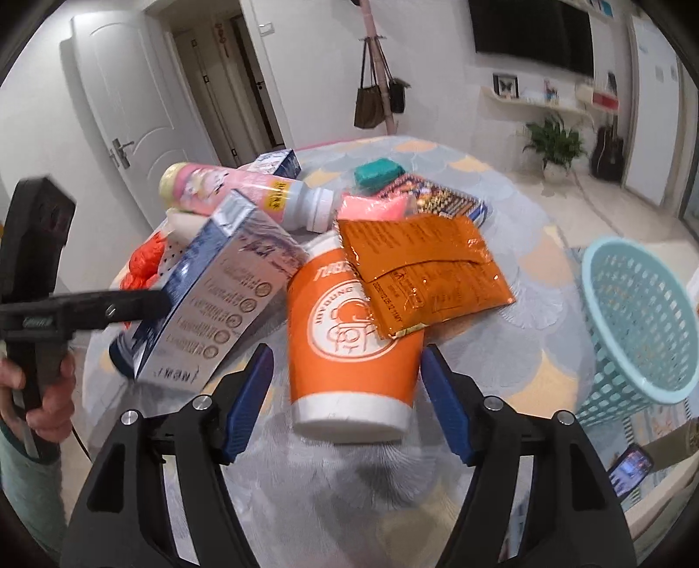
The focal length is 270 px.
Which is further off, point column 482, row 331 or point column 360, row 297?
point column 482, row 331
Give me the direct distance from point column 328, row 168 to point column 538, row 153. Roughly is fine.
184cm
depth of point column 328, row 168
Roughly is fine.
34cm
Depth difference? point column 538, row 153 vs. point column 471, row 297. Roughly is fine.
122cm
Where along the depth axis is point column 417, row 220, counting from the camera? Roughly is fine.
16cm
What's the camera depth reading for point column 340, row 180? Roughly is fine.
31cm
